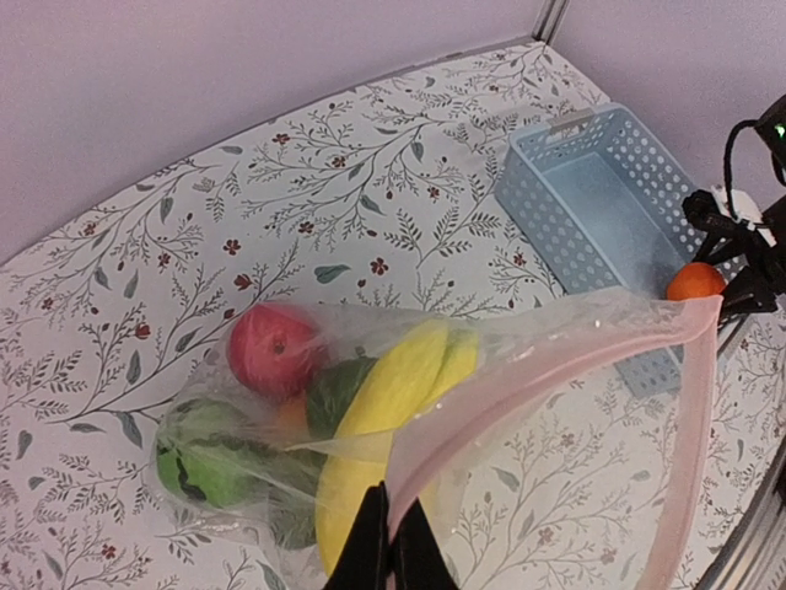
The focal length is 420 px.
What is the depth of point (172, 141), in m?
0.406
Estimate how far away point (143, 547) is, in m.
0.260
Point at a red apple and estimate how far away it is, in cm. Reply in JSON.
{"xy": [274, 349], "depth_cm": 27.9}
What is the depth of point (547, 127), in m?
0.385
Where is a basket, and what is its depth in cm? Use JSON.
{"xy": [593, 191], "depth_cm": 46.2}
